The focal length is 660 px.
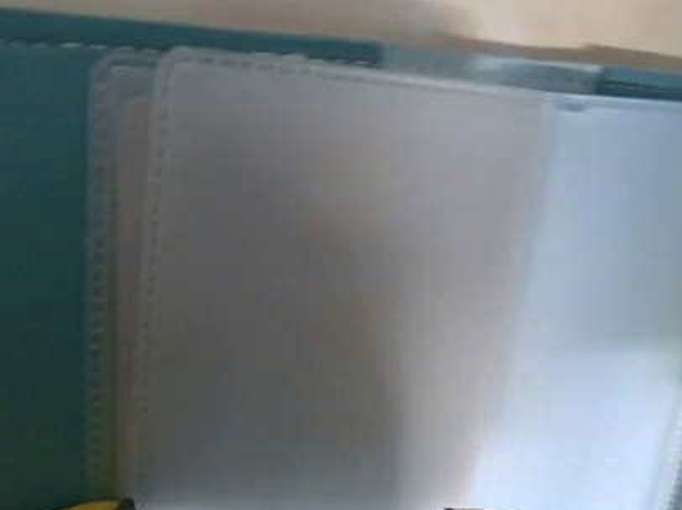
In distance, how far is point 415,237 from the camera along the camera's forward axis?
0.099m

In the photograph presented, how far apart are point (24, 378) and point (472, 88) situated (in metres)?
0.073

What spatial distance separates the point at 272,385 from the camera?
9.4cm

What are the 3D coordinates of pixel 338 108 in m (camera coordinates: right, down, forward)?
(0.000, -0.019, 0.089)

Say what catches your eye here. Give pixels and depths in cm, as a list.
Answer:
- frosted sleeve [330,307]: 9.5 cm

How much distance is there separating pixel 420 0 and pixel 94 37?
46 mm

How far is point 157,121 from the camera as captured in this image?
79 mm

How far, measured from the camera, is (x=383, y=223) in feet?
0.314

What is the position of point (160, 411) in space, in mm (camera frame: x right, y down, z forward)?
(-25, 21, 87)

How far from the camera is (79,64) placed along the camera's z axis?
0.075 metres

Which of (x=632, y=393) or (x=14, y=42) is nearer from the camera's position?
(x=14, y=42)

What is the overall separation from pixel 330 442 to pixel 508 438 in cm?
3.7

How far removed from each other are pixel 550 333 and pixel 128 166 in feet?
0.250

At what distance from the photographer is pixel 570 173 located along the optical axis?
11.0 cm

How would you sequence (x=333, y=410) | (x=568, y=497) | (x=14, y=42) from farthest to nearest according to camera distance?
(x=568, y=497), (x=333, y=410), (x=14, y=42)

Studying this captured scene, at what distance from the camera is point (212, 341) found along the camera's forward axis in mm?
88

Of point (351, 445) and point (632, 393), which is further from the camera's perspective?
point (632, 393)

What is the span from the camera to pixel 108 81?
0.076 metres
